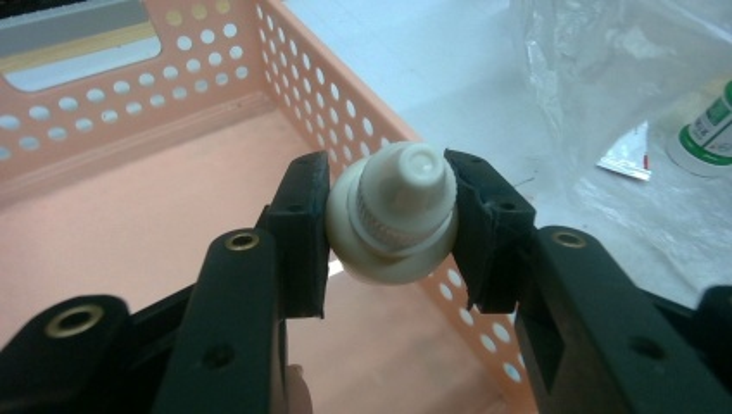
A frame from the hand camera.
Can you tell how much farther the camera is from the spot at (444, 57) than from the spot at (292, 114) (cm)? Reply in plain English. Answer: Close to 7 centimetres.
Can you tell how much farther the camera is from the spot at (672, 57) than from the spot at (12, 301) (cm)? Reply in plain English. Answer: Close to 13 centimetres.
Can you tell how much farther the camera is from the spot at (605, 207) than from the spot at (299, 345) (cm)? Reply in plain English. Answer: Close to 6 centimetres.
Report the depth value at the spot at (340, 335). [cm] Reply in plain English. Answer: The spot at (340, 335) sits about 19 centimetres away.
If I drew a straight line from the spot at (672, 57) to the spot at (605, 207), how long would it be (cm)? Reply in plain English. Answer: It comes to 18 centimetres.
